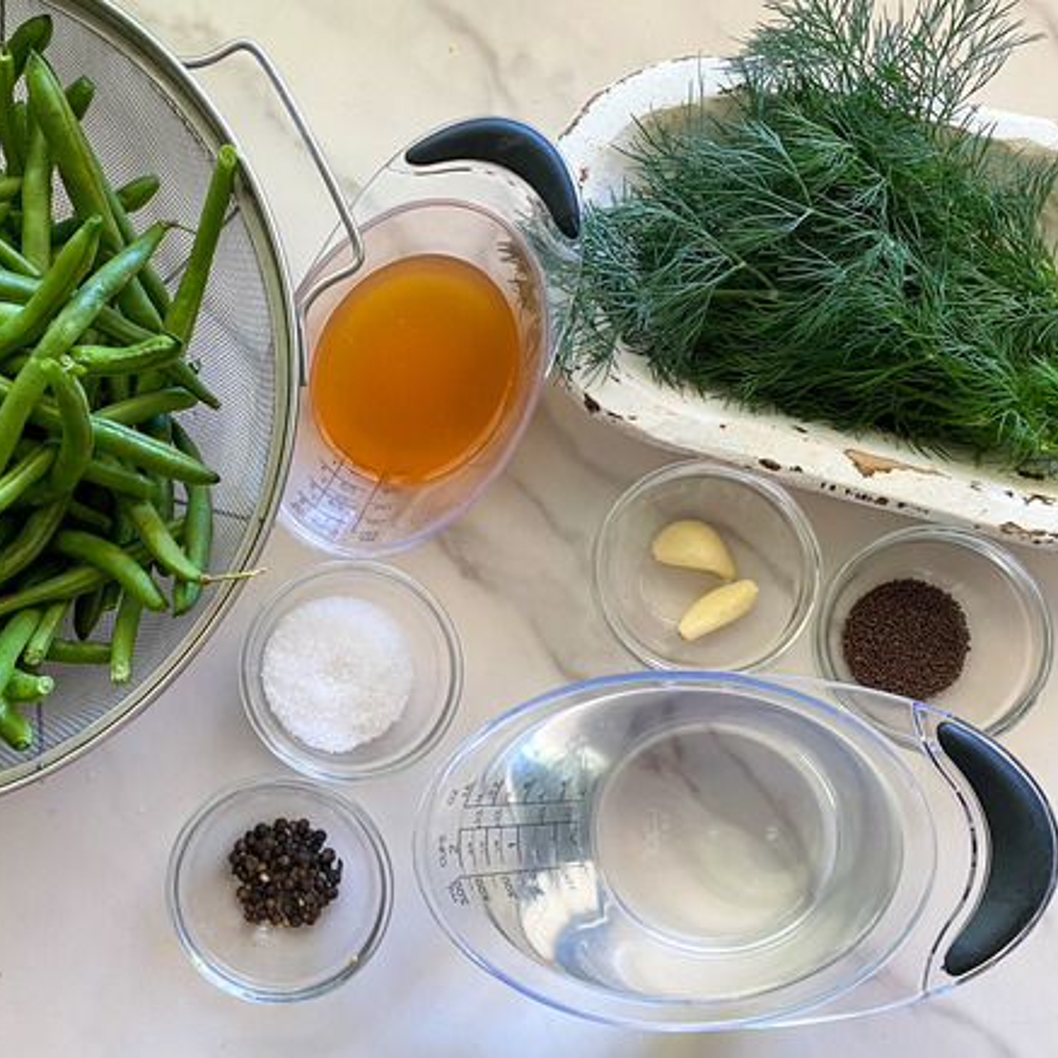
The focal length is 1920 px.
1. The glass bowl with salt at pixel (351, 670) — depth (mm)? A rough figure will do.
557 millimetres
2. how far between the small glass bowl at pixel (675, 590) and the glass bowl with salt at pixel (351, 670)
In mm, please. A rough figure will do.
100 millimetres
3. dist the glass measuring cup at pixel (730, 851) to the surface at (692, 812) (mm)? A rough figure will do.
15 millimetres
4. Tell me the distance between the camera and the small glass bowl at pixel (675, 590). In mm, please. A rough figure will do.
570 millimetres
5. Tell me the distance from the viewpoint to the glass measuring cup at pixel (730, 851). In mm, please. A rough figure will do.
541 millimetres
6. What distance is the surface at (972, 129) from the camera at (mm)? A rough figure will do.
526 millimetres
